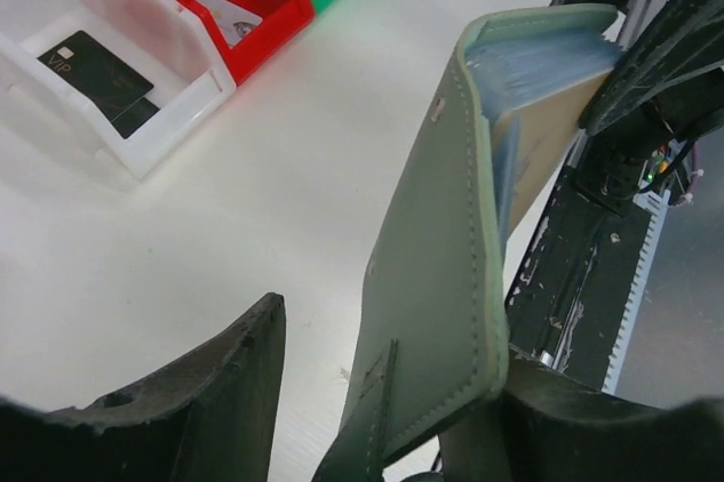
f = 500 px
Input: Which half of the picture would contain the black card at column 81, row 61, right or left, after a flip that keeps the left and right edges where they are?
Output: Left
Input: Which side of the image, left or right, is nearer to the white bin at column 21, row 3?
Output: Left
